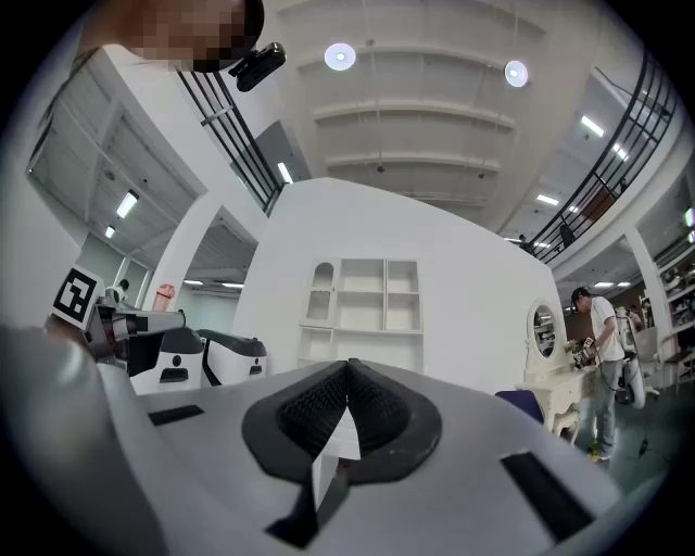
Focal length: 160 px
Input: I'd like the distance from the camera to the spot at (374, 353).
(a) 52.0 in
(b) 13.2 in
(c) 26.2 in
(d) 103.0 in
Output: a
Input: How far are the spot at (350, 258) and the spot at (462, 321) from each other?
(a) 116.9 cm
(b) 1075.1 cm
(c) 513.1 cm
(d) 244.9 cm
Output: a
